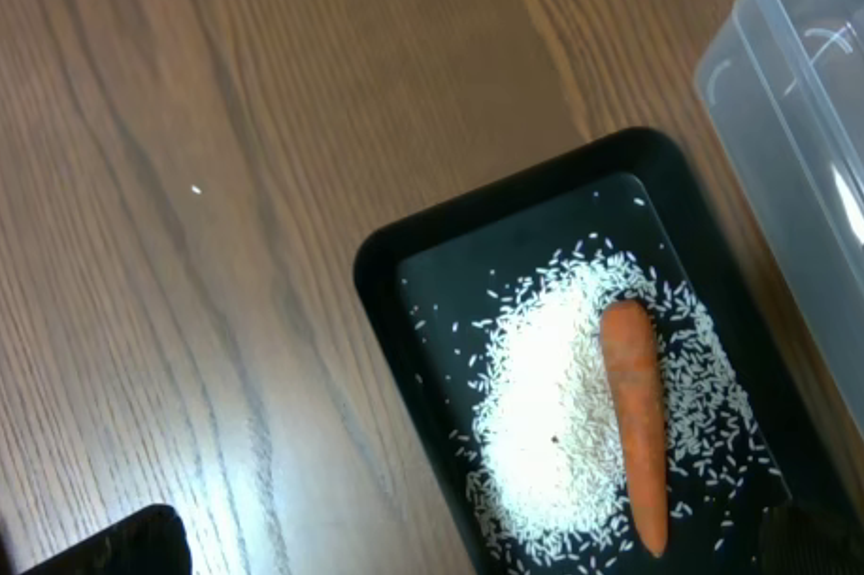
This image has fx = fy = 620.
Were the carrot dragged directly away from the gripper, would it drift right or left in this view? right
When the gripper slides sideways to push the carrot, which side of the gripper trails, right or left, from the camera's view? left
